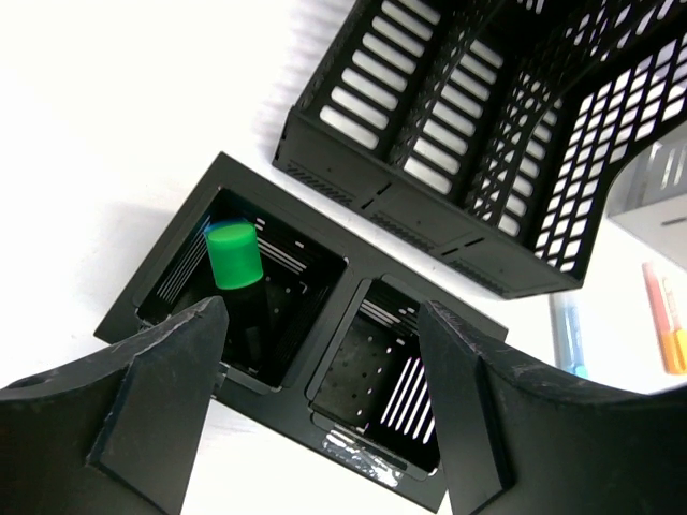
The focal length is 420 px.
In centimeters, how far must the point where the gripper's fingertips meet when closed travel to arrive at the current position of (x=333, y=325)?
6.7

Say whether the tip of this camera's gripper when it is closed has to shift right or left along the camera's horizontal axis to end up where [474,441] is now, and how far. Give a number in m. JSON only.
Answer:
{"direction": "right", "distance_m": 0.035}

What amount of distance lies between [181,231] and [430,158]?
0.273 meters

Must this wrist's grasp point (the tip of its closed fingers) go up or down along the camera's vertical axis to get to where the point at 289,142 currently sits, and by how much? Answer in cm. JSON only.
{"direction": "up", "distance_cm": 10.5}

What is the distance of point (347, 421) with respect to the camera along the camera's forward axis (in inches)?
12.27

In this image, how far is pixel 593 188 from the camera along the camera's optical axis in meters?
0.359

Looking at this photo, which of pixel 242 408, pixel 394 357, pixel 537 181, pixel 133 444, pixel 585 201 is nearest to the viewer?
pixel 133 444

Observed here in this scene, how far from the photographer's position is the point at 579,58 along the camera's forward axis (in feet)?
1.279

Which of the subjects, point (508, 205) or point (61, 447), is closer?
point (61, 447)

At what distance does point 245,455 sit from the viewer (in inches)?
12.23

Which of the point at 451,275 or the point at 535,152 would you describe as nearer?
the point at 451,275

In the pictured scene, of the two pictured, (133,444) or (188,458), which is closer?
(133,444)

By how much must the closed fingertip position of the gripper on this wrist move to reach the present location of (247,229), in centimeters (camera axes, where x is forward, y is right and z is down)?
(7.5, -4.1, -3.4)

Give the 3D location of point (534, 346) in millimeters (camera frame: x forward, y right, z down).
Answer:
(396, 188, 80)

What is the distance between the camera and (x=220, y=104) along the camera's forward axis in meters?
0.358

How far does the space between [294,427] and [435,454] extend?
0.258ft

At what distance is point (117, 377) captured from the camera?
80 millimetres

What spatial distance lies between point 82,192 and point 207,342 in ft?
0.819

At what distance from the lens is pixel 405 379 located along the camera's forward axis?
0.300 meters

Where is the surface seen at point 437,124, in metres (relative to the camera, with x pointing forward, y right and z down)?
(0.412, 0.100, -0.134)

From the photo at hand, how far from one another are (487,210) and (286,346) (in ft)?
0.631

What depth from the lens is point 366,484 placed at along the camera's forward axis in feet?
1.084

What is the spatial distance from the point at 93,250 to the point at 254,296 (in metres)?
0.151

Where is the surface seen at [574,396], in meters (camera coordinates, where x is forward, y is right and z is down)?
(0.062, 0.036, 0.020)

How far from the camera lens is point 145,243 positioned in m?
0.321

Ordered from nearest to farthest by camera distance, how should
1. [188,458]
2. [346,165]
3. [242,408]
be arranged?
[188,458]
[242,408]
[346,165]

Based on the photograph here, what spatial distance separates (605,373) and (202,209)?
415mm
